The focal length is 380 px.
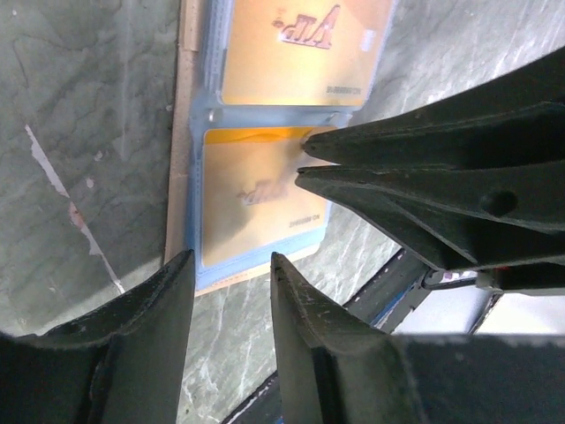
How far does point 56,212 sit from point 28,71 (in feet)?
0.138

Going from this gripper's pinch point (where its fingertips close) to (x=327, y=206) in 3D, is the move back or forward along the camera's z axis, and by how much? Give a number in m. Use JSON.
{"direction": "forward", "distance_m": 0.067}

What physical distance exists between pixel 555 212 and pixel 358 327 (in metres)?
0.067

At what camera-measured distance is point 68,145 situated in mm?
108

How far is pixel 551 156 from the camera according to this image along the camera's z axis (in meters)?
0.136

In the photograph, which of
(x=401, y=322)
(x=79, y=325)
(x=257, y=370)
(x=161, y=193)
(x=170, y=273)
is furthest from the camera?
(x=401, y=322)

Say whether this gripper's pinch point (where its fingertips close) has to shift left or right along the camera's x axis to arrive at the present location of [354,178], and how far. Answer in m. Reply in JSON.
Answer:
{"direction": "right", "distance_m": 0.047}

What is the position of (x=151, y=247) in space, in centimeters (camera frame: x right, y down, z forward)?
(-5.2, 1.4, 14.5)

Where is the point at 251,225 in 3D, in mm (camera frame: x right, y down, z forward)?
(-14, 6, 170)

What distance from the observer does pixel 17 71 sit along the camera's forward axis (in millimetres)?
92

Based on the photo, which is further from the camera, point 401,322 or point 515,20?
point 401,322

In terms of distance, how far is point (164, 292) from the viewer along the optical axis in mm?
96

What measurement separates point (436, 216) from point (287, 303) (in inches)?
3.25

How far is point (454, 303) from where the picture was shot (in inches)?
23.84

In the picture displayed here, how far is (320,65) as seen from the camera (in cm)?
15.3

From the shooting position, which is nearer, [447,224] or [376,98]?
[447,224]

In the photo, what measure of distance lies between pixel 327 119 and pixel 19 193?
0.433ft

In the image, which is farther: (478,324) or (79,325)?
(478,324)

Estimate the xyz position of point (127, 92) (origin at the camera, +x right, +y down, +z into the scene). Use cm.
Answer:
(-4.8, -3.7, 11.5)

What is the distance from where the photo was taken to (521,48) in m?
0.351

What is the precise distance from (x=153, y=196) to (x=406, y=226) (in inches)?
4.28

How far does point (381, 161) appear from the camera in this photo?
167 mm

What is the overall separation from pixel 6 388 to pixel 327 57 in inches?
5.89

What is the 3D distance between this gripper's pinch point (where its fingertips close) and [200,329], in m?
0.062

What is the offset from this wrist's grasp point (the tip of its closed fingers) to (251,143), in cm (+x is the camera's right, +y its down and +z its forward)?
(0.7, -4.6, 0.3)

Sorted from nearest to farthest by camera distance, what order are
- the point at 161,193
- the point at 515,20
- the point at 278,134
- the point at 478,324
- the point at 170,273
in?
the point at 170,273
the point at 161,193
the point at 278,134
the point at 515,20
the point at 478,324

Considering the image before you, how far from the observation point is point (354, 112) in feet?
0.680
